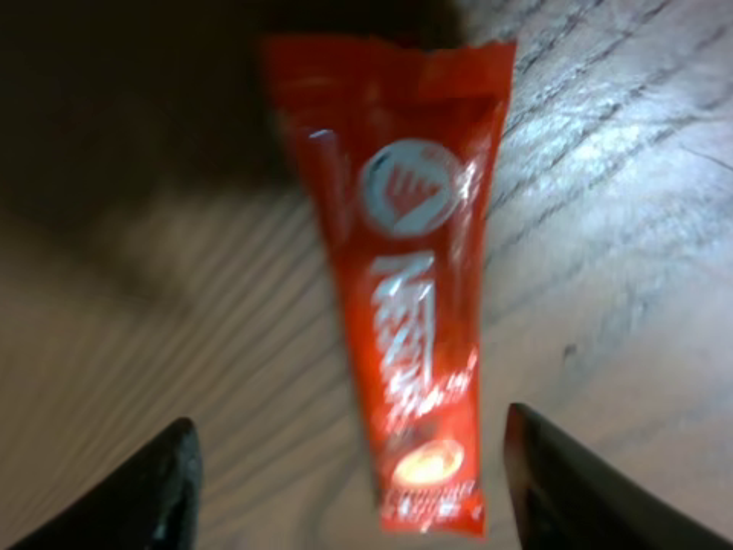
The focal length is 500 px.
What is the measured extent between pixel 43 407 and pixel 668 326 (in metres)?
0.154

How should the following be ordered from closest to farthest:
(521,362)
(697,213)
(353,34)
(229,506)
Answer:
(353,34) < (697,213) < (521,362) < (229,506)

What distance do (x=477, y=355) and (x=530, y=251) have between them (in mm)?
28

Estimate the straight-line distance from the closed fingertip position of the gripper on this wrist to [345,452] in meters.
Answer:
0.050

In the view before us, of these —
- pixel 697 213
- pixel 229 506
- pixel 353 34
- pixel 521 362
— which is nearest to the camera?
pixel 353 34

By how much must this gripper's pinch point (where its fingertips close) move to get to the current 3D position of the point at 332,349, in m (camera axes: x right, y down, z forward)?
(-0.003, -0.018, 0.017)

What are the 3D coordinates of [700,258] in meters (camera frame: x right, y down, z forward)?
(0.063, -0.003, 0.096)

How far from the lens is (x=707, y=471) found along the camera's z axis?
0.490 feet

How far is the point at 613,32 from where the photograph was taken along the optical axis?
2.76 inches

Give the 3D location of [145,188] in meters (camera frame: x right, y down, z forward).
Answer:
(-0.039, -0.015, 0.085)

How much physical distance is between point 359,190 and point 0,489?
17.1cm

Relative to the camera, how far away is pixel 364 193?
0.237 feet

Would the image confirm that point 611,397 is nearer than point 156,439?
No

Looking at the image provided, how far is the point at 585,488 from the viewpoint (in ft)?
0.221

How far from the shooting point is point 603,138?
0.262ft

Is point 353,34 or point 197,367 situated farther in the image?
point 197,367

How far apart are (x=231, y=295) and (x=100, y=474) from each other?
0.095 m

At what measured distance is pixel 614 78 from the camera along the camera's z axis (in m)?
0.074

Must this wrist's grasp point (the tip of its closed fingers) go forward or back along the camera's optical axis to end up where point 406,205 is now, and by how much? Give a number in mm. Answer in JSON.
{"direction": "back", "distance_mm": 21}

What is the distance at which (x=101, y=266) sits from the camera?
3.78 inches

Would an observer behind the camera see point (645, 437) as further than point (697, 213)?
Yes

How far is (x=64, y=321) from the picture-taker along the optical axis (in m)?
0.106

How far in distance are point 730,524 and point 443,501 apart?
0.355 ft

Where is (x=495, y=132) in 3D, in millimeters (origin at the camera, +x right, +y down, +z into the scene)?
(18, -20, 69)

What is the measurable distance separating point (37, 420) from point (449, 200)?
0.129 meters

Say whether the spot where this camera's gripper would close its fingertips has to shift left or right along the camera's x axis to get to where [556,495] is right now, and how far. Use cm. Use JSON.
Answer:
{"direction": "right", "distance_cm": 3.4}

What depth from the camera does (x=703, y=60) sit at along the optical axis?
0.073 metres
